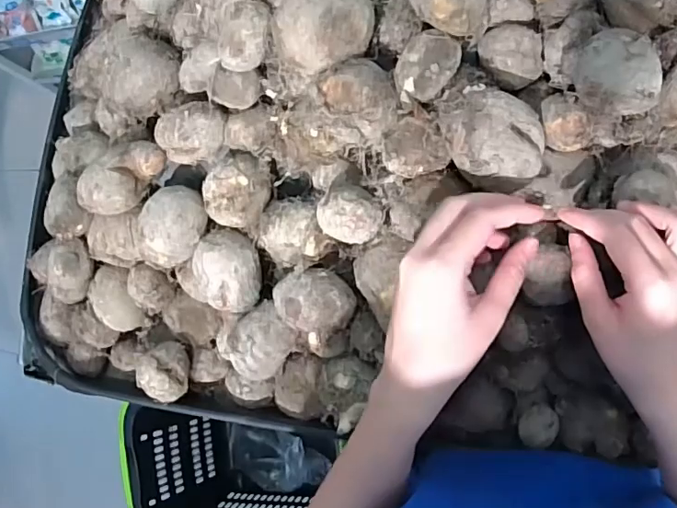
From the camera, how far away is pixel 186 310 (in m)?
0.486

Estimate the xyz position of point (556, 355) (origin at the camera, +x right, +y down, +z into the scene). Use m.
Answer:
(0.170, 0.078, 0.413)

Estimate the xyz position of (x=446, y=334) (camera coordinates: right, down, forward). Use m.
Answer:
(0.056, 0.042, 0.291)

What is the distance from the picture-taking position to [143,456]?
116.0 cm

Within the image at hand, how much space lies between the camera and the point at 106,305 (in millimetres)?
487

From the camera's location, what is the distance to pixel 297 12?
1.087ft

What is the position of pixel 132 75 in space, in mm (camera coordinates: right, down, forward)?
(-172, -146, 427)

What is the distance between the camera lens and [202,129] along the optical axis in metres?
0.414

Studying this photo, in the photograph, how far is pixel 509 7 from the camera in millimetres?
343

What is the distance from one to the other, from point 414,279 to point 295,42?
0.552ft

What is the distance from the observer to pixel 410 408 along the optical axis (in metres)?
0.308

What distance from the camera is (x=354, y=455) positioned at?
33.7 cm

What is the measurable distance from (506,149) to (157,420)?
112.1 centimetres

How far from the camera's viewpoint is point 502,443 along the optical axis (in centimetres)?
43.5
